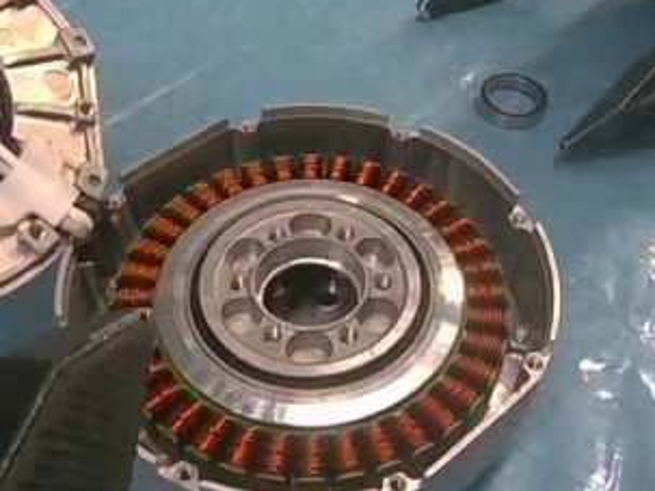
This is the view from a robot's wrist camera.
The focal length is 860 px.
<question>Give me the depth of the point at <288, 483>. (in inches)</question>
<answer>5.6 in.</answer>
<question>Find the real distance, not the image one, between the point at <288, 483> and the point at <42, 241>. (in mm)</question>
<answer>64 mm.</answer>
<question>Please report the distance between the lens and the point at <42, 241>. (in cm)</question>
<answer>15.9 cm.</answer>
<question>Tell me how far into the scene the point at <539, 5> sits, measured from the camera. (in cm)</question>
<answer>27.7 cm.</answer>
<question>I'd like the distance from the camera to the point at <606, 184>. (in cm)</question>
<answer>22.5 cm.</answer>
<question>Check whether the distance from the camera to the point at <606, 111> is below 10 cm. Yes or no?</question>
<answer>No.</answer>
